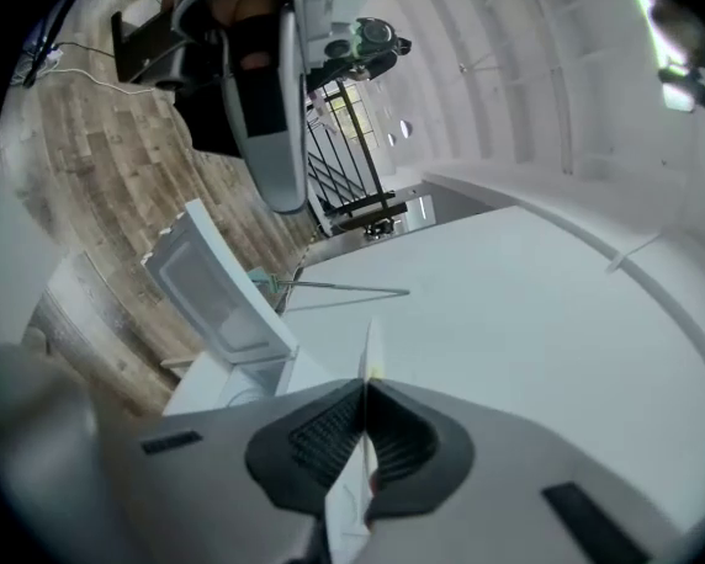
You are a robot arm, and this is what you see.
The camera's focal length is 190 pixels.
The point at (321, 187) is more remote from the camera than the point at (444, 224) by 1.22 m.
Measured from the camera, the point at (524, 288) is 0.61 m away.
The range from the camera to the point at (388, 184) is 5.09 m.
Comparing how far the point at (508, 193) and the point at (517, 218) are from the camera, the nearer is the point at (517, 218).
The photo places the point at (493, 235) at a depth of 0.99 m.
